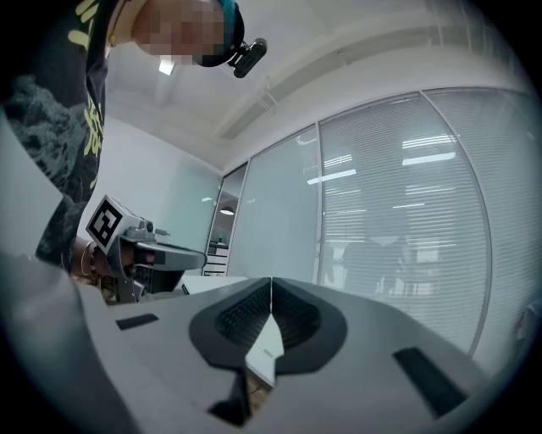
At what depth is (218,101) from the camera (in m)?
2.157

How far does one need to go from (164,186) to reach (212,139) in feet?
5.487

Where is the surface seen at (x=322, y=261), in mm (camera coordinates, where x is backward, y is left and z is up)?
(-734, -310, -281)

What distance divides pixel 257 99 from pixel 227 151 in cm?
138.8

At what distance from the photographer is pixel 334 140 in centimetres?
94.7

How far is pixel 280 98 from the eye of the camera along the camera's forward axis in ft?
6.859

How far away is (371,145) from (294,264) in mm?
1018

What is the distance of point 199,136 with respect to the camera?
2397 mm

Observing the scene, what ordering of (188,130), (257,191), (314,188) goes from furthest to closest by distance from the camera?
(188,130)
(257,191)
(314,188)

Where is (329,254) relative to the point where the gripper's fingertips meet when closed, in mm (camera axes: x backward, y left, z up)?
(-615, -353, -182)

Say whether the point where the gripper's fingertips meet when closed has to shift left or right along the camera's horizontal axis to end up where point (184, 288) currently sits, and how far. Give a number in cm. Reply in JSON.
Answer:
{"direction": "left", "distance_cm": 47.7}

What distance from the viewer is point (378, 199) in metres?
0.610

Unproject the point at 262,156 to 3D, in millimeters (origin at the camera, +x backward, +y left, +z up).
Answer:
(-1686, 125, 830)

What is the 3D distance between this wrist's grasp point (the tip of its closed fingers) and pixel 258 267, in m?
1.053

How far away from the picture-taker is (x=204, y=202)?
2.197m

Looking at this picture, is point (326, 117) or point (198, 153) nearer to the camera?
point (326, 117)

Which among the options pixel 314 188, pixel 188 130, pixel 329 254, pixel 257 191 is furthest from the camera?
pixel 188 130

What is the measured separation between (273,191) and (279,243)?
0.531 metres

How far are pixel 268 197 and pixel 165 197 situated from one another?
1.734m

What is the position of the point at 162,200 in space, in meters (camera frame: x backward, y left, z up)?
(-1.667, 1.749, 0.247)

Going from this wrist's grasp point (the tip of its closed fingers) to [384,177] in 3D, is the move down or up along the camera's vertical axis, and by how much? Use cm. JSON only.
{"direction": "up", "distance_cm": 28.4}

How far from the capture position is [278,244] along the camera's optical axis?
1019 millimetres

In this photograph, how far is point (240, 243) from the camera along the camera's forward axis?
4.446ft

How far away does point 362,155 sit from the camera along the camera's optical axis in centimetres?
74.0

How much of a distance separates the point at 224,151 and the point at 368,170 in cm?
306.6

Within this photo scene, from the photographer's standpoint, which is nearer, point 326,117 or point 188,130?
point 326,117

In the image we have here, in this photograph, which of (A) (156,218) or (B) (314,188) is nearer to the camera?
(B) (314,188)
